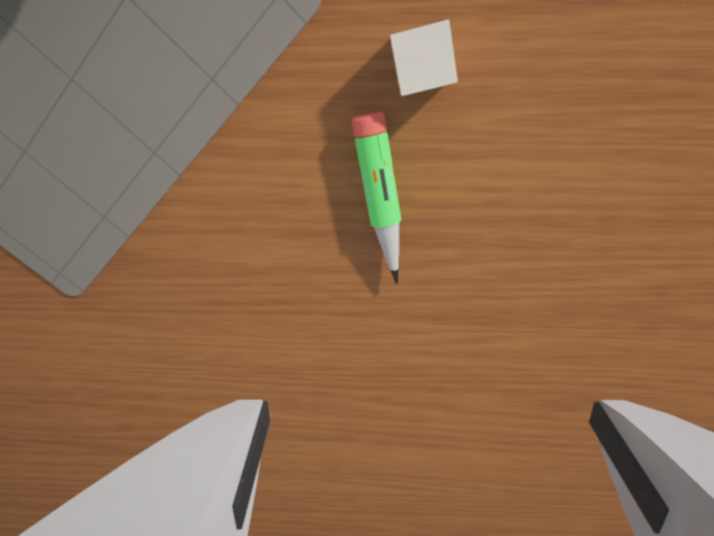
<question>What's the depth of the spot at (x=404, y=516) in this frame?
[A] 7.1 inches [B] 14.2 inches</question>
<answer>B</answer>
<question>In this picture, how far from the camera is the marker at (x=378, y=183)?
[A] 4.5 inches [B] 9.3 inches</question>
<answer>B</answer>
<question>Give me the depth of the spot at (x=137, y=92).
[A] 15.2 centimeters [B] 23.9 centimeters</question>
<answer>B</answer>
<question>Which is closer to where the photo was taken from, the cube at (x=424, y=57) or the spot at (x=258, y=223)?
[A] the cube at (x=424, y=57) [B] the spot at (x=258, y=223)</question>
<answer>A</answer>
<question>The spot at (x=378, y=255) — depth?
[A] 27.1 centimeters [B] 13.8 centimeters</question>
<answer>A</answer>
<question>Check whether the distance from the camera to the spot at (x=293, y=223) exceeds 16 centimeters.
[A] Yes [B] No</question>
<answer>A</answer>
